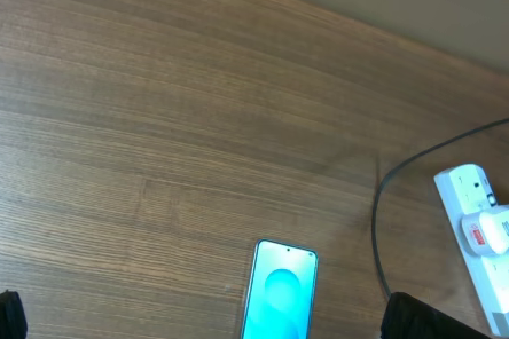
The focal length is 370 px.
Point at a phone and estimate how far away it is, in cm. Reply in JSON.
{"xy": [274, 334], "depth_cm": 37.3}
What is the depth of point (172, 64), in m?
0.425
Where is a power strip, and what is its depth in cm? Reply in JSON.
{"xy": [501, 283], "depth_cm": 43.4}
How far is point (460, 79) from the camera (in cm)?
53.3
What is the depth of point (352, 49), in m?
0.496
